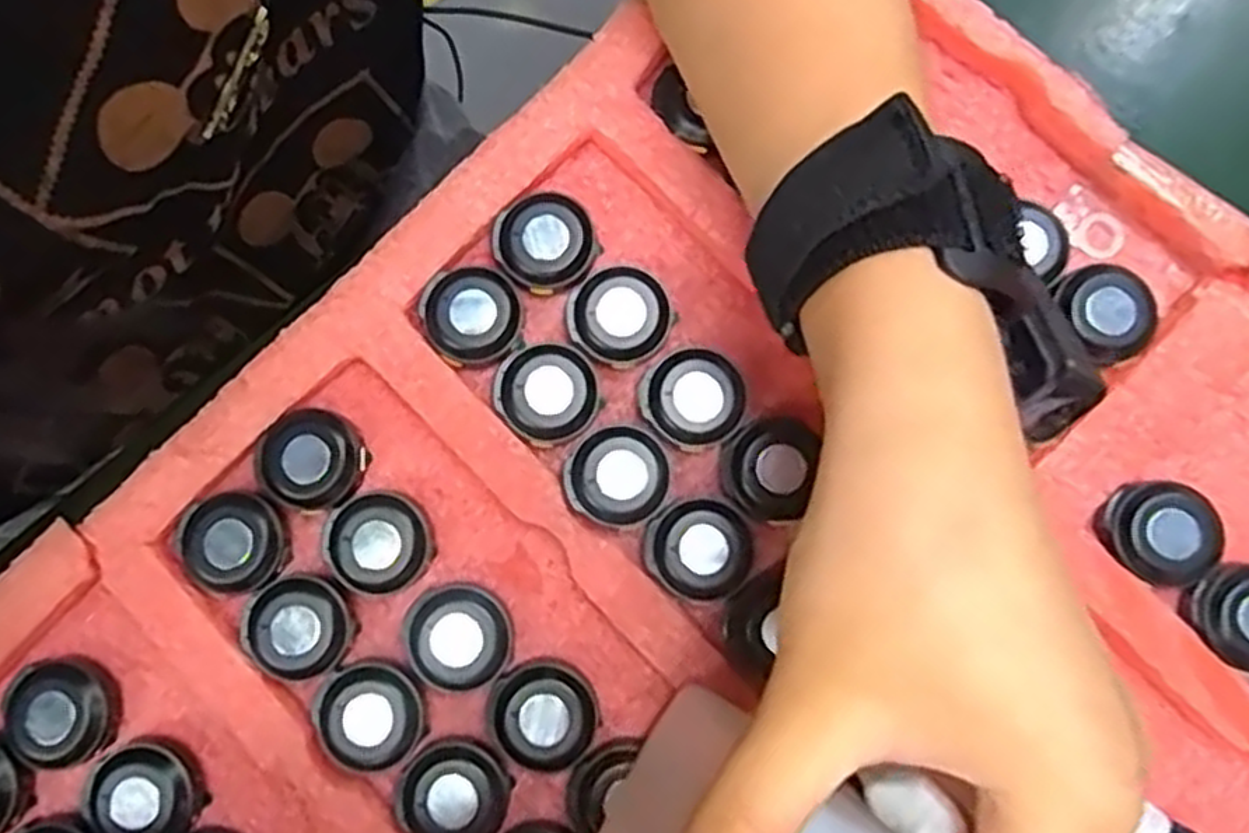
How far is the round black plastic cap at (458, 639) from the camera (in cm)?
27.0
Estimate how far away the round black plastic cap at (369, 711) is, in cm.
26.9
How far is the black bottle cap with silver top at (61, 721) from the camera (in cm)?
27.0
